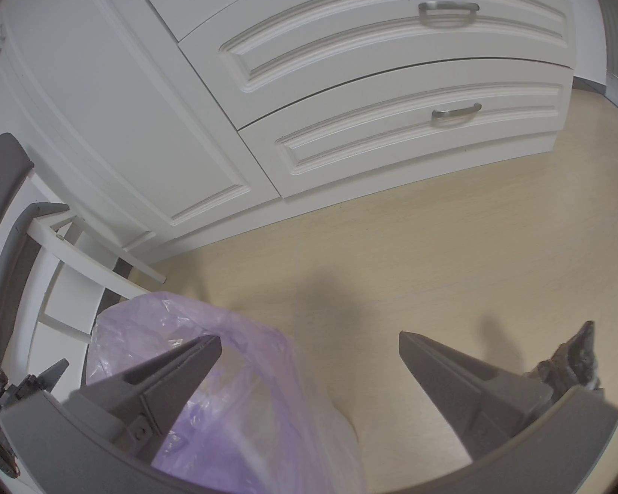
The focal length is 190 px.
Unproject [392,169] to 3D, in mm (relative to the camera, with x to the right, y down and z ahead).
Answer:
(185, -169, 391)

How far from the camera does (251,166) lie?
0.372 meters

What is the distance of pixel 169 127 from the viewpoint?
27.8cm

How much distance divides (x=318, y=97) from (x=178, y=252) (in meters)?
0.700

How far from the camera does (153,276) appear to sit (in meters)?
0.577

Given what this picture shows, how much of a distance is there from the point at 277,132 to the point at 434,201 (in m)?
0.355

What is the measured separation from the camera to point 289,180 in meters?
0.401

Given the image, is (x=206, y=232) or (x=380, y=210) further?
(x=206, y=232)

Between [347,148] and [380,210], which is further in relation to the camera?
[380,210]

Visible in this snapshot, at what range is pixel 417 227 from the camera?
1.194 ft

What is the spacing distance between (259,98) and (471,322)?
49.3cm

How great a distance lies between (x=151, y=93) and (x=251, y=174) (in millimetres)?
256

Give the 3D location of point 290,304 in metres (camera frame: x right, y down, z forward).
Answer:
(-0.037, 0.118, 0.387)

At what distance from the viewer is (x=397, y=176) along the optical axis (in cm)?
40.7

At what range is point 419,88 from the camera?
240 mm

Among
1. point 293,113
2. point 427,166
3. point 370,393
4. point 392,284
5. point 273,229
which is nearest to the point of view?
point 370,393

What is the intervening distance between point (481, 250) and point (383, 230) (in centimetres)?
19.7

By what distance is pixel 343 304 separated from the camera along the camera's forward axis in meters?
0.346

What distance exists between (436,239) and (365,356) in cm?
25.0

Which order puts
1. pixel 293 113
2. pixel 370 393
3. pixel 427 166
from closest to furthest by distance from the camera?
pixel 370 393, pixel 293 113, pixel 427 166

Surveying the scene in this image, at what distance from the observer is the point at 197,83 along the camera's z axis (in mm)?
225

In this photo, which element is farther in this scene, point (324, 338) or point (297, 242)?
point (297, 242)

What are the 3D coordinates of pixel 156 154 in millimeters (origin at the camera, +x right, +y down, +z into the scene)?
(-326, -196, 318)
